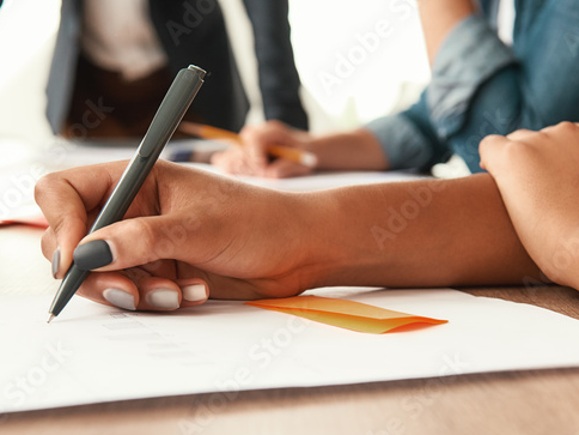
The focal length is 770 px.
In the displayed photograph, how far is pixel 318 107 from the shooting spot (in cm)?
427

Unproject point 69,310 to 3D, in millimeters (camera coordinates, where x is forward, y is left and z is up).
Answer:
(411, 116, -50)

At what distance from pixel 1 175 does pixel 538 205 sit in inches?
31.8

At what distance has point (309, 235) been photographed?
1.52 feet

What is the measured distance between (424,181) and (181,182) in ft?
0.59

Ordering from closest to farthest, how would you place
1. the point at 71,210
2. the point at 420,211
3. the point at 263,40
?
the point at 71,210 → the point at 420,211 → the point at 263,40

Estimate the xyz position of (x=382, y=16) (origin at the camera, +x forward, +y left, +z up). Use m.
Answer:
(3.99, -0.48, 1.05)

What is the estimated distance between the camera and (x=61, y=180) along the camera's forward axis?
440mm

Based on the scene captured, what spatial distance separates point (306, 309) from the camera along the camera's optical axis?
0.42 m

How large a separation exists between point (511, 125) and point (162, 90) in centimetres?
131

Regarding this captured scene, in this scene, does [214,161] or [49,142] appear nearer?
[214,161]

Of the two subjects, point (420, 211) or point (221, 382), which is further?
point (420, 211)

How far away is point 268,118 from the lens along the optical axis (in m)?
1.72

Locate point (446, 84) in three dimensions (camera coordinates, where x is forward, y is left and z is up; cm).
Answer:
(98, -20, 17)

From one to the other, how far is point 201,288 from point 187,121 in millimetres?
1574

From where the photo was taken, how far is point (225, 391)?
0.94 feet

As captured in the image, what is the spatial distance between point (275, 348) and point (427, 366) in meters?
0.07

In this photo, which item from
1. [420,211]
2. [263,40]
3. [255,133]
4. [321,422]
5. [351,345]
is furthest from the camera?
[263,40]

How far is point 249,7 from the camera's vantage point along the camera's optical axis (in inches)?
71.0

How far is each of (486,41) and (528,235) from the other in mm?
530

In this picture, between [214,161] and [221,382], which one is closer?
[221,382]

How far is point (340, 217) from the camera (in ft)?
1.58

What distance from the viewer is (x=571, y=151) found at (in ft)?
1.62
